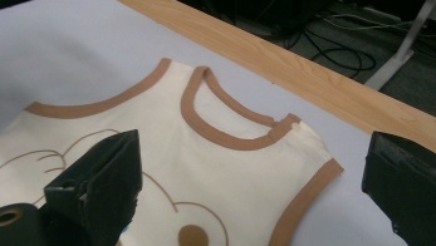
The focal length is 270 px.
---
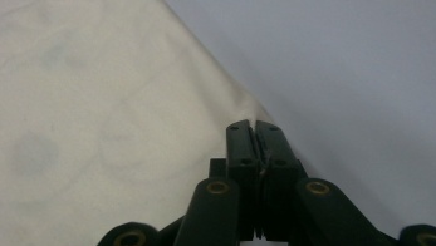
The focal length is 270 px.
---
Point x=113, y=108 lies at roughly 13.1cm from the camera.
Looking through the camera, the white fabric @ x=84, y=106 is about 13.3cm away.
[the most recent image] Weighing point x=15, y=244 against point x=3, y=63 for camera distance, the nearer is point x=15, y=244.
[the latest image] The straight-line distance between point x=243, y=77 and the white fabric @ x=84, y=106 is 7.8cm.
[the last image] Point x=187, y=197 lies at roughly 10.4cm from the camera.
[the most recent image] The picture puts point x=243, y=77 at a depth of 13.2cm.
